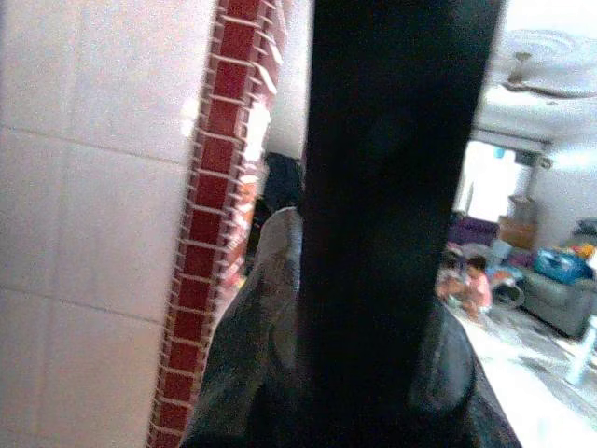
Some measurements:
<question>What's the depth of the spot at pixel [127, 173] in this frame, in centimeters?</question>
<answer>53.1 centimeters</answer>
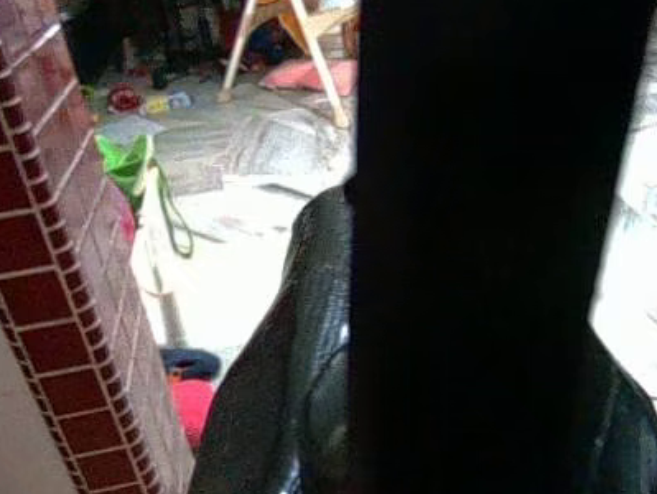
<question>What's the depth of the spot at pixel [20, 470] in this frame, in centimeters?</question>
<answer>64.0 centimeters</answer>
